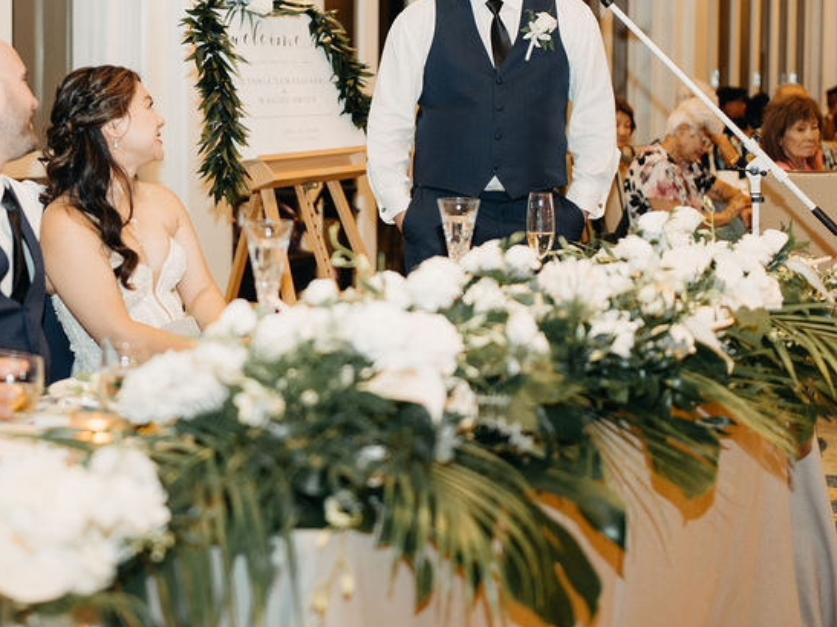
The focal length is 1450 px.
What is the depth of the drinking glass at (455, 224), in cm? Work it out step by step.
Edges: (458, 196), (458, 259)
Physical span ≈ 11.5 cm
Apparent span = 259 − 196 = 63 px
Distance from the camera = focal length × physical span / apparent span = 1450 × 11.5 / 63 = 264.7 cm
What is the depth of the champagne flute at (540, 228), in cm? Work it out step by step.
Edges: (540, 192), (540, 257)
Physical span ≈ 12.4 cm
Apparent span = 257 − 192 = 65 px
Distance from the camera = focal length × physical span / apparent span = 1450 × 12.4 / 65 = 276.6 cm
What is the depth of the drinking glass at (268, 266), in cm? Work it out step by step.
Edges: (267, 218), (267, 313)
Physical span ≈ 14.9 cm
Apparent span = 313 − 218 = 95 px
Distance from the camera = focal length × physical span / apparent span = 1450 × 14.9 / 95 = 227.4 cm
